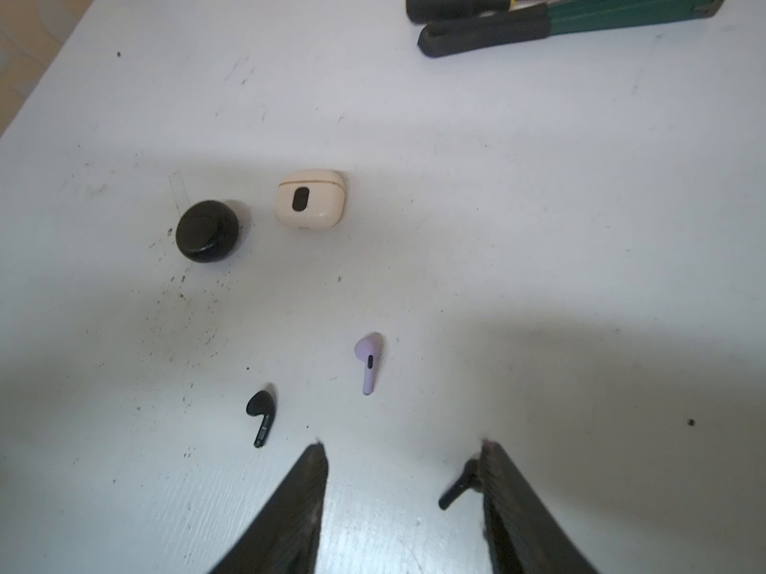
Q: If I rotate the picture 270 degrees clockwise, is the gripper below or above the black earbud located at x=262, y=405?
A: above
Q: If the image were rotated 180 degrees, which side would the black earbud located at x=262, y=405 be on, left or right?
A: right
